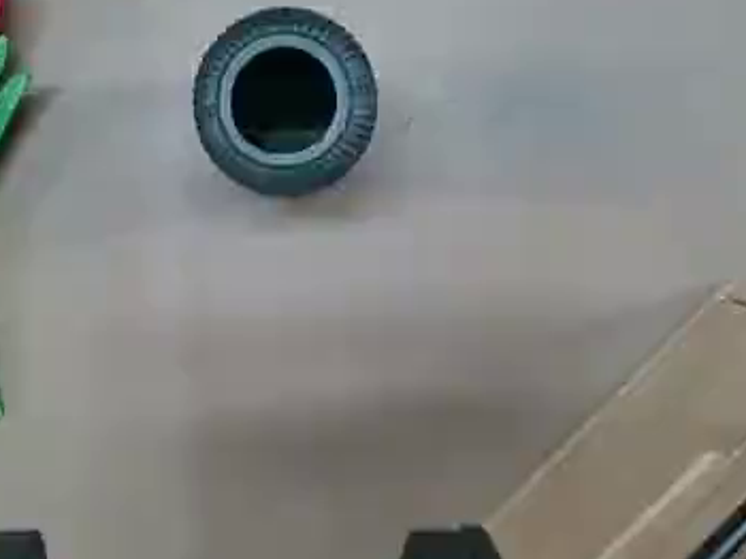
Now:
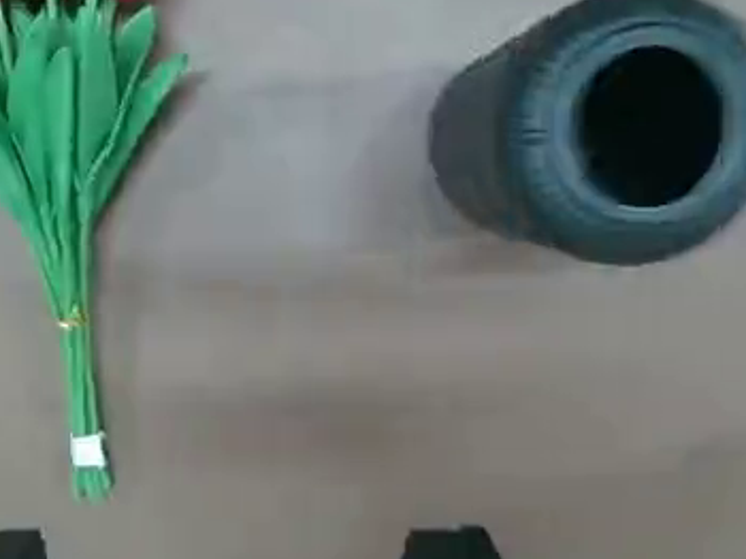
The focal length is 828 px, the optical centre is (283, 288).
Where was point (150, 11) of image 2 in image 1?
[3, 41]
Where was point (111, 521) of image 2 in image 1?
[5, 442]
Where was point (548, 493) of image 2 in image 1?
[347, 403]
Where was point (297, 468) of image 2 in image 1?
[147, 392]
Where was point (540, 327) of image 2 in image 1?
[328, 270]
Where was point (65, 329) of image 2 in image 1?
out of view
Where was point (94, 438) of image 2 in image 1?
out of view
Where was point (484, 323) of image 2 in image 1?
[284, 268]
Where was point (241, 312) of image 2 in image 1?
[95, 269]
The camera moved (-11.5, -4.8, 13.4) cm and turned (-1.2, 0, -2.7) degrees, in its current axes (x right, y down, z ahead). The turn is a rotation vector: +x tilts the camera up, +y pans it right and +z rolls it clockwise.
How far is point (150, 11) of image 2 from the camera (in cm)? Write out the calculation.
Match in image 1: (3, 41)
Lens distortion: small
Without the rotation = (3, 41) rotated by (1.2, 0, 2.7) degrees = (14, 9)
Parallax in x = 14 - 150 = -136 px
Pixels from centre = 14 - 283 = -269 px
Depth = (focal length * move right - pixels from centre * move ahead) / parallax = (828 * (-11.5) - (-269) * 13.4) / (-136) = (-9522 - (-3604.6)) / (-136) = -5917.4 / (-136) = 43.5 cm
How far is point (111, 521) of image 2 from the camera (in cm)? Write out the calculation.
Match in image 1: (5, 442)
Lens distortion: small
Without the rotation = (5, 442) rotated by (1.2, 0, 2.7) degrees = (-1, 411)
Parallax in x = -1 - 111 = -112 px
Pixels from centre = -1 - 283 = -284 px
Depth = (focal length * move right - pixels from centre * move ahead) / parallax = (828 * (-11.5) - (-284) * 13.4) / (-112) = (-9522 - (-3805.6)) / (-112) = -5716.4 / (-112) = 51.0 cm
